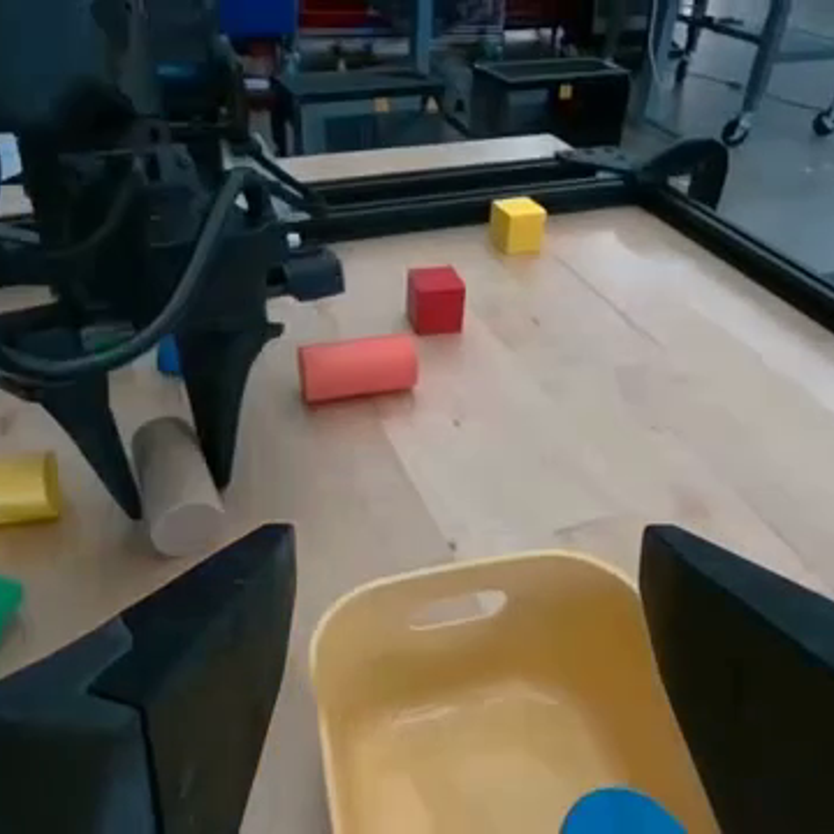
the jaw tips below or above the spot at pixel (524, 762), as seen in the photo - Above.
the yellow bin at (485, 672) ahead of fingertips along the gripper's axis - 5 inches.
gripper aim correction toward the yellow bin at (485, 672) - 1 inch to the right / 5 inches down.
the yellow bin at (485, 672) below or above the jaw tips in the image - Below.
